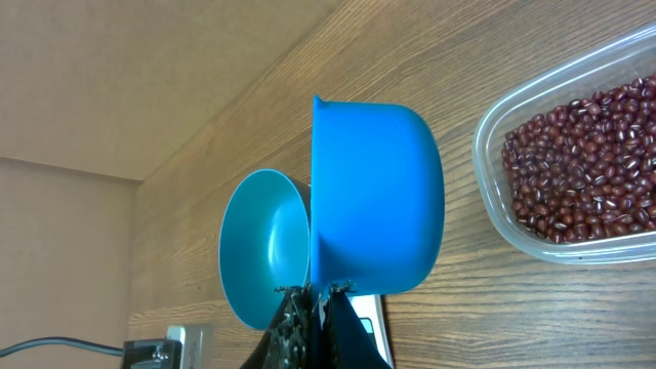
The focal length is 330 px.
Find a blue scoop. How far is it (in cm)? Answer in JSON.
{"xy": [376, 201], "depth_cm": 9.8}
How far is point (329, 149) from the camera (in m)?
0.10
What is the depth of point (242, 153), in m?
0.60
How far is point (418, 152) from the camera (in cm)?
10.4
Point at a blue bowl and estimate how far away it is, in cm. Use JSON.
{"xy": [264, 227], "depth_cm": 43.0}
